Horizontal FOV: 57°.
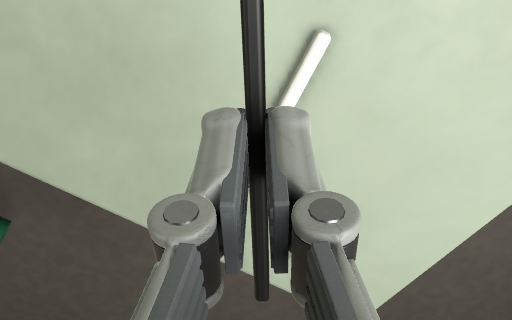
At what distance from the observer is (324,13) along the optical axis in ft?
1.148

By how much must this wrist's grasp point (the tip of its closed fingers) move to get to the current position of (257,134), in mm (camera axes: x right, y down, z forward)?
(0, -10, 4)

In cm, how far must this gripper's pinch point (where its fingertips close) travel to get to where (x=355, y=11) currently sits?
25.1

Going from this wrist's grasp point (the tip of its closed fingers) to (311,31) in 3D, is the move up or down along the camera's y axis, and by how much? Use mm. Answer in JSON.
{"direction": "up", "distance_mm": 100}

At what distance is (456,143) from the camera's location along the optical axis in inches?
16.35

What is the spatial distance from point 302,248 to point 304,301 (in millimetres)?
17

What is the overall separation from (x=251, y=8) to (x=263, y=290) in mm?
108

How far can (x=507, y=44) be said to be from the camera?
36.2cm

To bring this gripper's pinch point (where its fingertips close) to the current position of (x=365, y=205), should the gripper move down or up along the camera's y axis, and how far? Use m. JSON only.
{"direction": "down", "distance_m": 0.042}

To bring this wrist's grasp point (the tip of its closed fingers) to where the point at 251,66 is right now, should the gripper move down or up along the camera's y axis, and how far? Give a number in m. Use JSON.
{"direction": "up", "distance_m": 0.028}

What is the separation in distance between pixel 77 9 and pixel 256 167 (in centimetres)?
26.8

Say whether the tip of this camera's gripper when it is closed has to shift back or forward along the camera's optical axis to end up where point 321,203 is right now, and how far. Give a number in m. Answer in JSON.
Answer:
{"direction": "back", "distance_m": 0.034}

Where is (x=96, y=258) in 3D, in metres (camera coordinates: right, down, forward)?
(-0.538, 0.332, 1.591)

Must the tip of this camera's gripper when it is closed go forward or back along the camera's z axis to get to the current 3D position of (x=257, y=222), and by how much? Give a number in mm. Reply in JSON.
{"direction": "forward", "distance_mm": 24}

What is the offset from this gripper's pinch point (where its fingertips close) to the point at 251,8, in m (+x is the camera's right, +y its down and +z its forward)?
(-0.001, -0.040, -0.018)

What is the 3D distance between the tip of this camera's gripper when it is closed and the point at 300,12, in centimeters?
24.3

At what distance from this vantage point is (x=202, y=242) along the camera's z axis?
10.0 centimetres

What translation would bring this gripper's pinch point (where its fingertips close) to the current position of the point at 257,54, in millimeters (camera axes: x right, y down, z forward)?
(0, -30, -11)

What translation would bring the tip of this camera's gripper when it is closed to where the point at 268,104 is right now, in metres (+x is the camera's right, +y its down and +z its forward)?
(0.010, -0.049, 0.258)

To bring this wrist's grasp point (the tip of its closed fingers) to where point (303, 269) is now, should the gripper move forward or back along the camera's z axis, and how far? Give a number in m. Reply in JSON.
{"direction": "back", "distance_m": 0.032}
